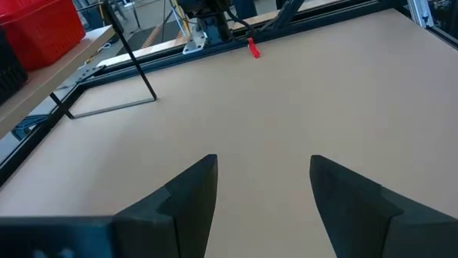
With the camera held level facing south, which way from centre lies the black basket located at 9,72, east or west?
east
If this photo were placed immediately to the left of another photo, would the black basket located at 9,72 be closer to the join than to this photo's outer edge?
no
